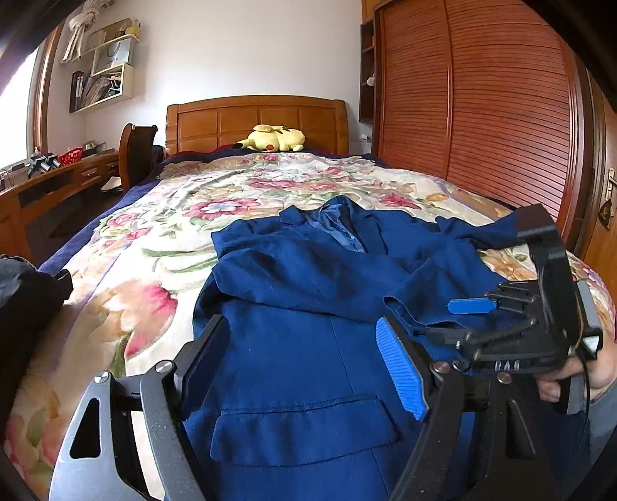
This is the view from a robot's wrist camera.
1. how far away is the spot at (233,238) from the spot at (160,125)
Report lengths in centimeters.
178 centimeters.
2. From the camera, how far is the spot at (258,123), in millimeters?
1564 millimeters.
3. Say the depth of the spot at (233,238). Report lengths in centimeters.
37 centimeters.
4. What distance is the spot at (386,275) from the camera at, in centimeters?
31 centimeters.
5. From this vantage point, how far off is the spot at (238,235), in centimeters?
39 centimeters.
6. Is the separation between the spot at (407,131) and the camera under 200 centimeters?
Yep.
